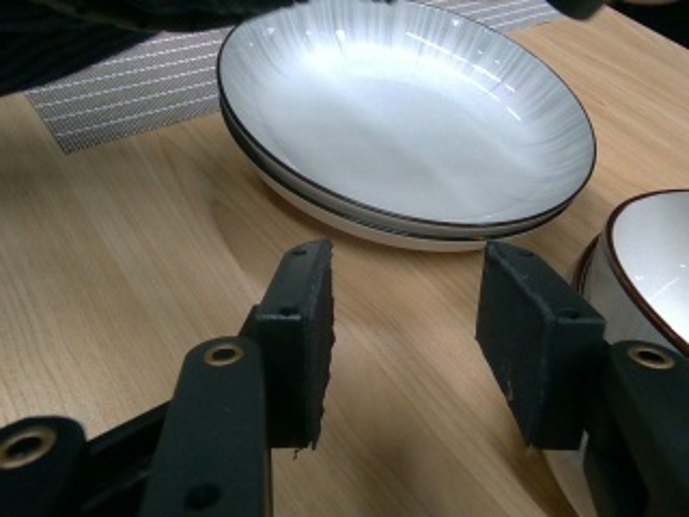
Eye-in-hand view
Given pixel (392, 203) and the shallow plate located at (405, 119), the farther one from the lens is the shallow plate located at (405, 119).
Seen from the camera, pixel (436, 212) lies at a depth of 8.3 inches.
Between pixel (54, 244) and the shallow plate located at (405, 119), the distance is 7.0 inches.
